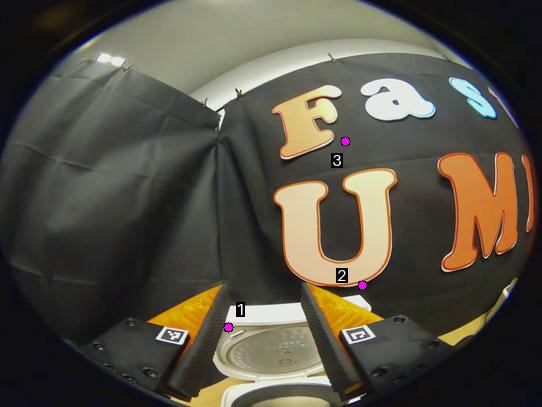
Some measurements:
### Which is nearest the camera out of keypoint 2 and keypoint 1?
keypoint 1

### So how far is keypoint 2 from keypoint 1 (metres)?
0.35 m

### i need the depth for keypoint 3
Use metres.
0.46 m

